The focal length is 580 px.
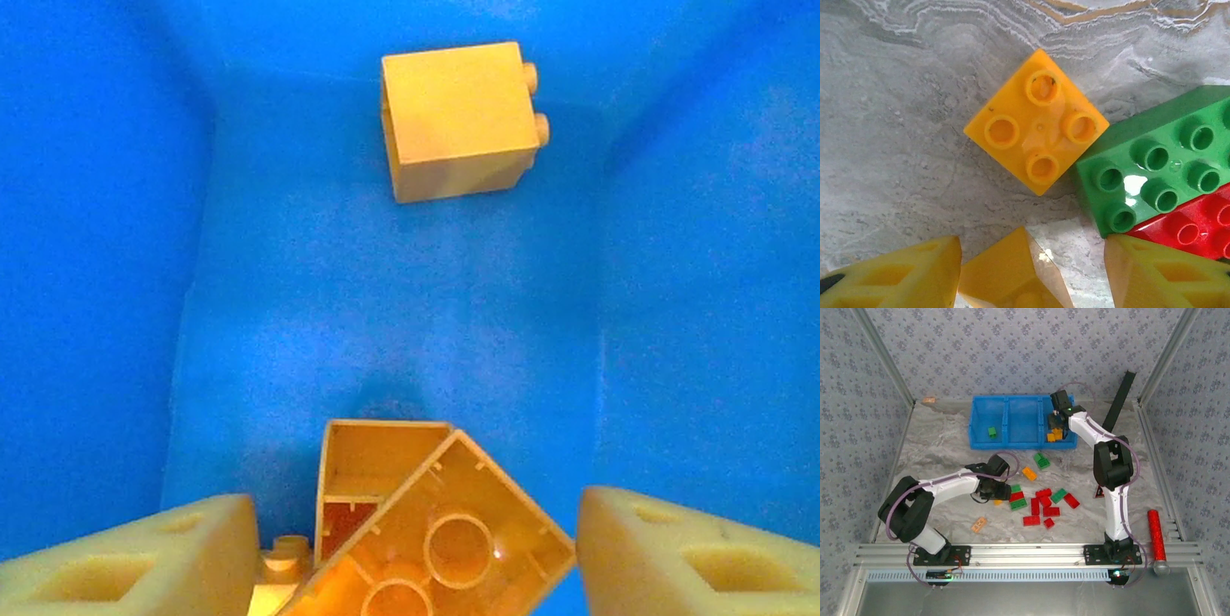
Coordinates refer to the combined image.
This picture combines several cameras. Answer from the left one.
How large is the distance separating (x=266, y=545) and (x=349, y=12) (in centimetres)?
14.8

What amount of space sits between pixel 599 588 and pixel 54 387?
0.101 metres

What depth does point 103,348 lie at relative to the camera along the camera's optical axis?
0.417ft

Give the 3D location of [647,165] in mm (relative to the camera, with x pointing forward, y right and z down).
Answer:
(159, 66, -39)

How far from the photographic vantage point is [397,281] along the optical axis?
0.178 meters

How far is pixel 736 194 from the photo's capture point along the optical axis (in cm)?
12.1

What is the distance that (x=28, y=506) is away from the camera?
104 mm

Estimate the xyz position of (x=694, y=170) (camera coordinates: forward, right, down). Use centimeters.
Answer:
(13.7, 6.7, -3.3)

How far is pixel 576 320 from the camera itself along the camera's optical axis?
179 millimetres

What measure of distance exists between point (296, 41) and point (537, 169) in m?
0.083

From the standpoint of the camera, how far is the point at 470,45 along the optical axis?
16.5 cm

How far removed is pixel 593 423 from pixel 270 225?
0.115m

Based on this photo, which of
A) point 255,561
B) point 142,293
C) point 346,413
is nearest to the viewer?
point 255,561

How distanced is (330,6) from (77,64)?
0.232ft

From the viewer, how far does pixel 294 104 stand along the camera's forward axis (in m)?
0.184

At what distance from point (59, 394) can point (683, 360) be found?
135 millimetres

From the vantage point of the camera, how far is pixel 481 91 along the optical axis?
0.511 ft

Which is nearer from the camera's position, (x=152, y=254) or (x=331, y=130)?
(x=152, y=254)

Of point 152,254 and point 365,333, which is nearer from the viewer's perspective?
point 152,254

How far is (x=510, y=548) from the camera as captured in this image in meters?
0.106

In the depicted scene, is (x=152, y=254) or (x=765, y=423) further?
(x=152, y=254)

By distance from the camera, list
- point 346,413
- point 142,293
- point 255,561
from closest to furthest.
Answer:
point 255,561
point 142,293
point 346,413

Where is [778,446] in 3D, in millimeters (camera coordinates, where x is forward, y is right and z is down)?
(105, 67, 25)
